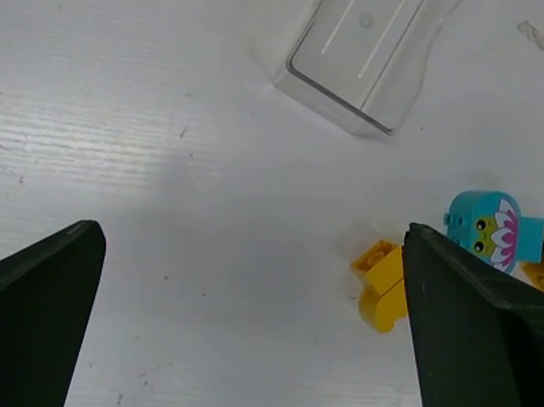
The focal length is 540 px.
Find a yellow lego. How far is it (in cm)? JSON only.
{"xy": [379, 269], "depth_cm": 35.6}
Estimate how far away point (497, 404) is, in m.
0.081
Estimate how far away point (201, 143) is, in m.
0.366
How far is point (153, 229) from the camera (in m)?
0.361
